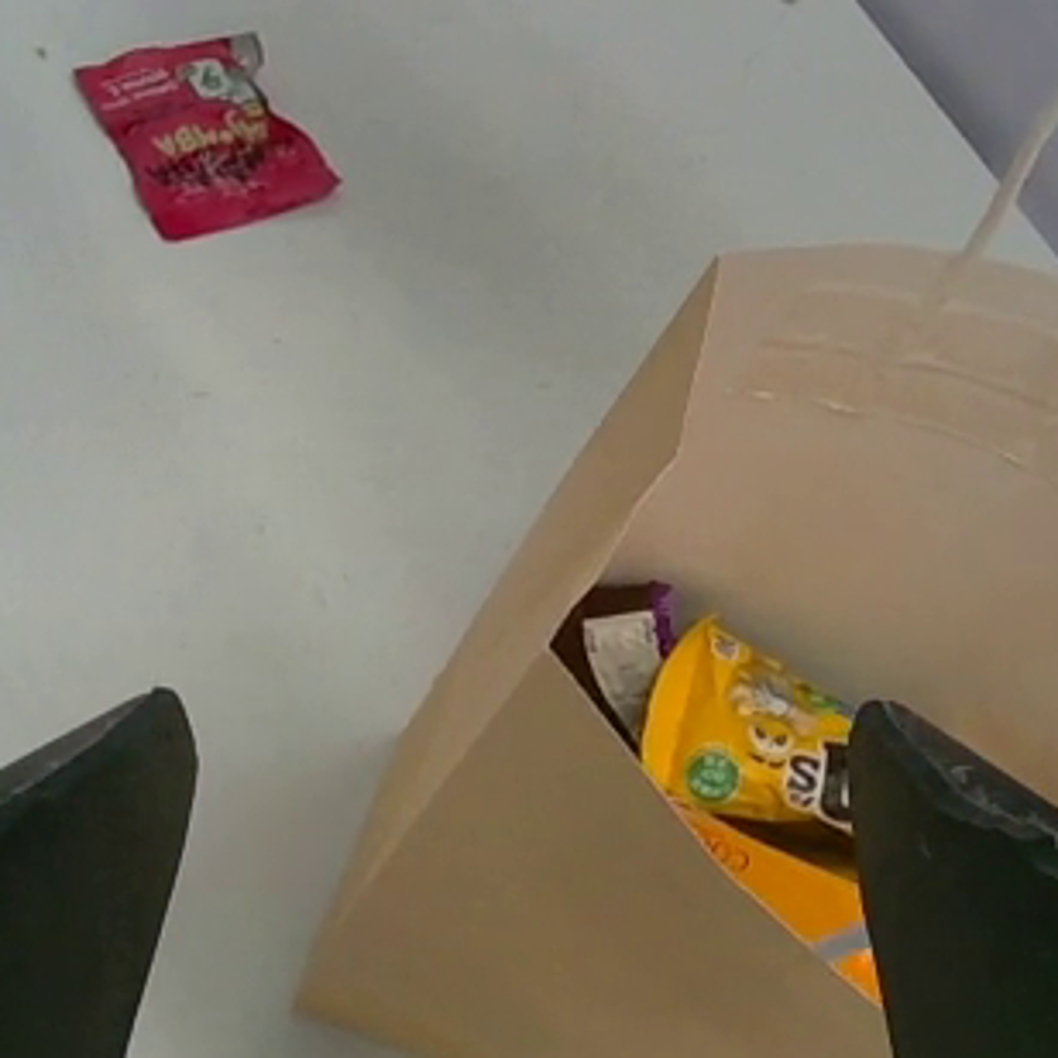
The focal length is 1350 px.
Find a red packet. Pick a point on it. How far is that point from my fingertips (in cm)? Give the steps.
Where the fingertips would meet: at (518, 734), depth ≈ 14.9 cm
Red packet: at (218, 166), depth ≈ 60.0 cm
Forward = object depth − fingertip depth = 60.0 − 14.9 = 45.1 cm
Right of the fingertips ≈ -15.3 cm
Down from the fingertips ≈ -20.3 cm
Total distance = √(forward² + right² + down²) = √(45.1² + (-15.3)² + (-20.3)²) = 51.8 cm
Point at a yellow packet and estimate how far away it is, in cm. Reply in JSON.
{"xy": [747, 743], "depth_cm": 40.1}
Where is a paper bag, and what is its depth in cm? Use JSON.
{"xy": [960, 479], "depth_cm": 37.4}
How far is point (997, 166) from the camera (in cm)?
80.0
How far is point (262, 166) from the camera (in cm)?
60.9
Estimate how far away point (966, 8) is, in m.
0.784
